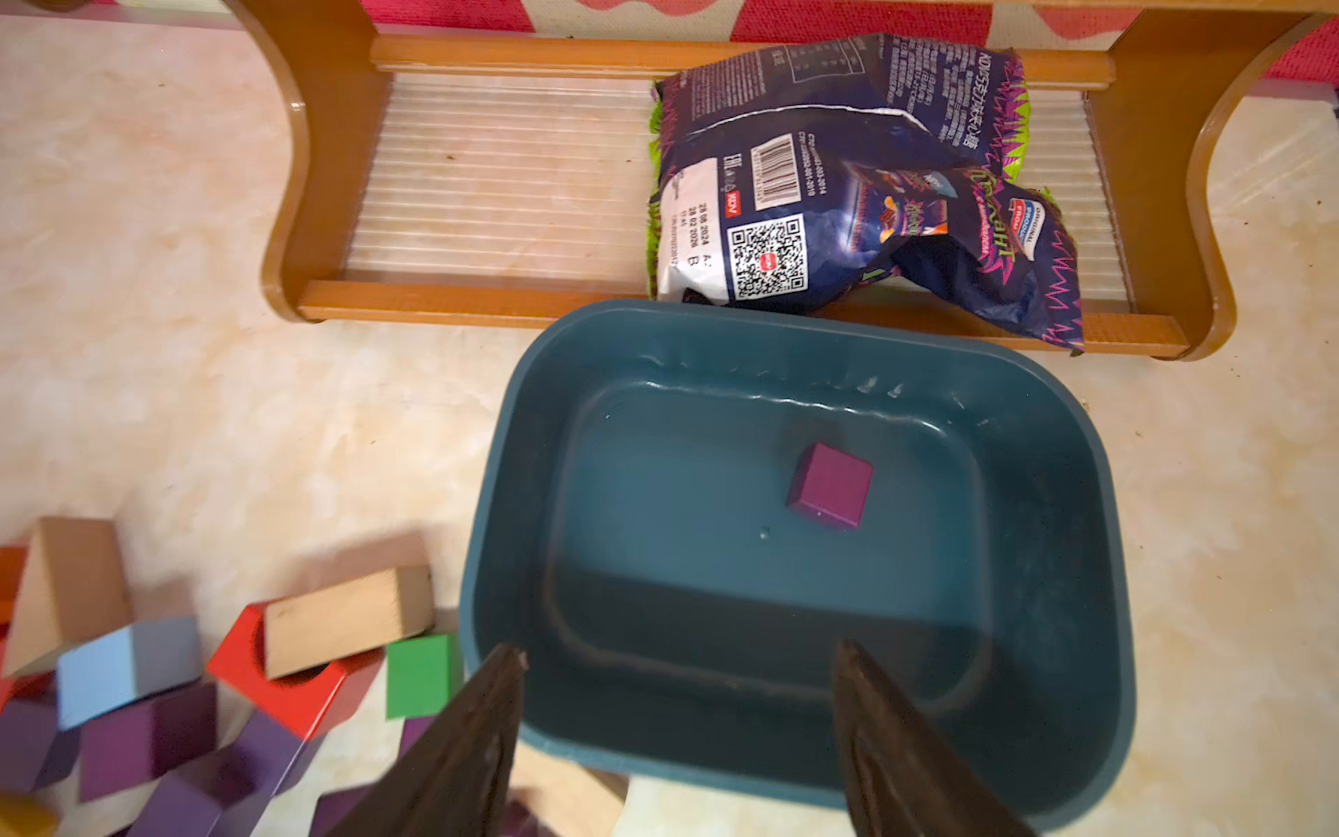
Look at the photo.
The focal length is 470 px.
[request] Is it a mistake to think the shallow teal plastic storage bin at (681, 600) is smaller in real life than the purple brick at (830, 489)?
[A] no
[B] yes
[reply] [B] yes
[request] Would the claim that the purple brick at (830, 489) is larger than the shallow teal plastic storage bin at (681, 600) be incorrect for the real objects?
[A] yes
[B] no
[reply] [A] yes
